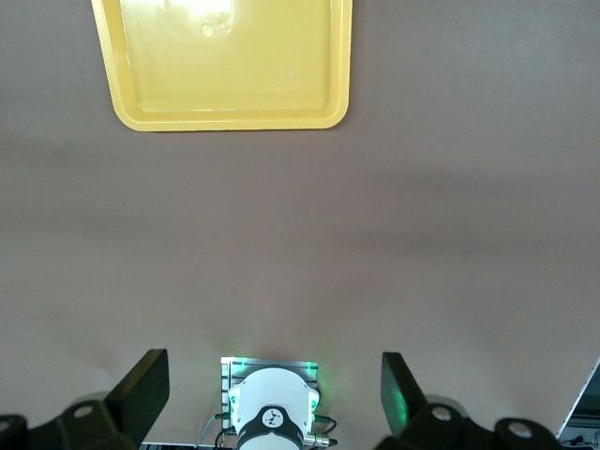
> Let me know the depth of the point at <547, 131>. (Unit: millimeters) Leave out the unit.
558
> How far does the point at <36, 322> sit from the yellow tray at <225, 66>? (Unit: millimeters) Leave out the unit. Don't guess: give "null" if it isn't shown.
601
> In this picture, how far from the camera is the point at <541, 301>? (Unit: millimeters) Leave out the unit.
684
